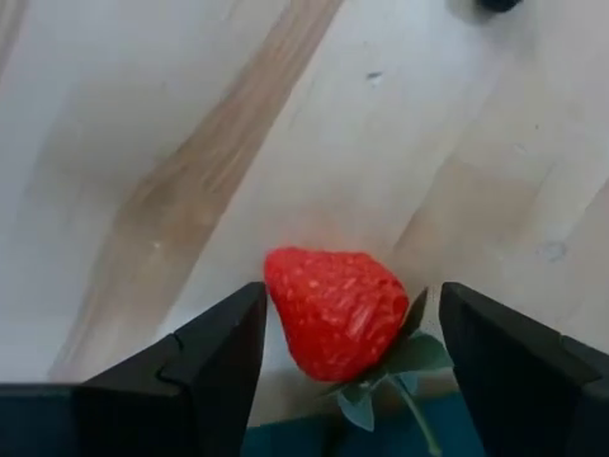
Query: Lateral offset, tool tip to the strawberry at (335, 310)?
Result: 0.8 cm left
